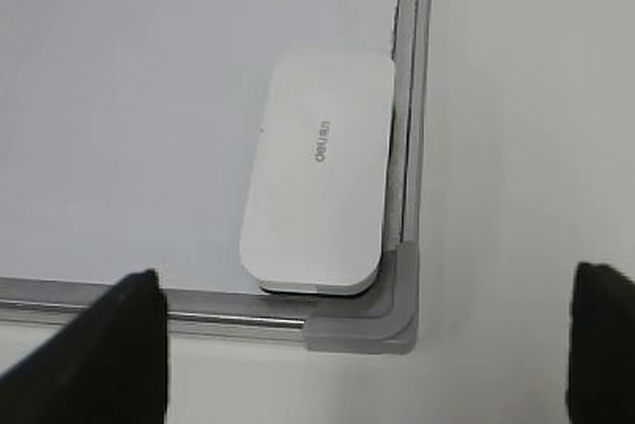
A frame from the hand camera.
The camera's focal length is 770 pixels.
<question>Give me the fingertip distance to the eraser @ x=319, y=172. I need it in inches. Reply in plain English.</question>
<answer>The separation between the fingertips and the eraser @ x=319, y=172 measures 9.1 inches.</answer>
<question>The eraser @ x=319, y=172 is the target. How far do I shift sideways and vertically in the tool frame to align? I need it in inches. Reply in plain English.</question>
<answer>The sideways and vertical offset from the gripper's axis to the eraser @ x=319, y=172 is 0.7 inches to the left and 3.0 inches down.</answer>
